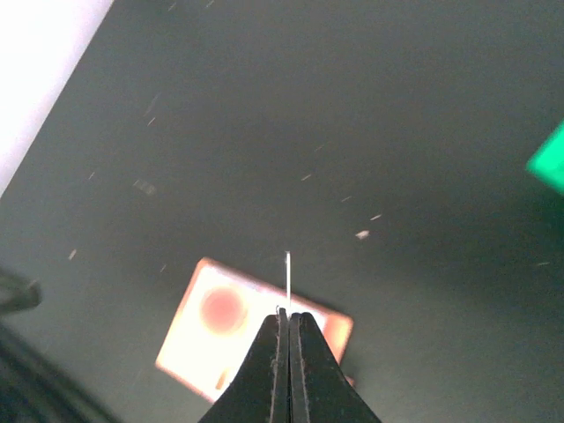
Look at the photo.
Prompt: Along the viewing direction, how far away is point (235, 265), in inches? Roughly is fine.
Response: about 13 in

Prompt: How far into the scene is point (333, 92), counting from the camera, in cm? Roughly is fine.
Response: about 35 cm

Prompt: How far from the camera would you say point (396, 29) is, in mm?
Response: about 350 mm

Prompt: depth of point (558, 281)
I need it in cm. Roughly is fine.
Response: about 22 cm

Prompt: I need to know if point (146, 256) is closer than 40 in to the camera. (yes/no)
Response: yes

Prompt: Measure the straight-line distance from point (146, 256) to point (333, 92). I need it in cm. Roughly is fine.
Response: about 27 cm

